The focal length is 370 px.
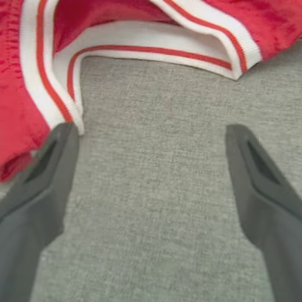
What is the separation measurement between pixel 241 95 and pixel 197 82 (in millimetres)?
24

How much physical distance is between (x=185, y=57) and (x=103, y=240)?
0.108m

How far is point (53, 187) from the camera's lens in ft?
0.280

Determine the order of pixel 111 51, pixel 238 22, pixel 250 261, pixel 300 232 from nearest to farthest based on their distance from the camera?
pixel 300 232, pixel 250 261, pixel 238 22, pixel 111 51

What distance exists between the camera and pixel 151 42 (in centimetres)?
20.7

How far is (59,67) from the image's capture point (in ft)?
0.622

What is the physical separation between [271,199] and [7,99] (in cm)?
12.2

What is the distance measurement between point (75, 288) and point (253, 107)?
11.2cm

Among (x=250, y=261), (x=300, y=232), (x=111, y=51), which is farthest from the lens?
(x=111, y=51)

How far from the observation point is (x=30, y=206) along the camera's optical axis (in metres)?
0.080

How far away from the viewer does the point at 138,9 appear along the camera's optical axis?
194 mm

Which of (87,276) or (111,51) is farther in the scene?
(111,51)

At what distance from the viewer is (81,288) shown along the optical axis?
142mm

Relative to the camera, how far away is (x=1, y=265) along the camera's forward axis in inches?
2.73

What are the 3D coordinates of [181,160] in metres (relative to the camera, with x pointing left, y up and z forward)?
(-0.013, -0.004, 0.167)

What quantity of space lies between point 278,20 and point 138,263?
132 millimetres

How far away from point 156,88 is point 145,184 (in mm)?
57

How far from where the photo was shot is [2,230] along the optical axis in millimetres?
75

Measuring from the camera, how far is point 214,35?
0.183 m

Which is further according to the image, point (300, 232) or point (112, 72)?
point (112, 72)

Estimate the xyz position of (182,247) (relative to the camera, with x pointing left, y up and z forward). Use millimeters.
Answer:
(-12, -36, 146)

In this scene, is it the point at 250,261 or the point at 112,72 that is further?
the point at 112,72

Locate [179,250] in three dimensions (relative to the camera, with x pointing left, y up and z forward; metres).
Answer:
(-0.011, -0.037, 0.146)
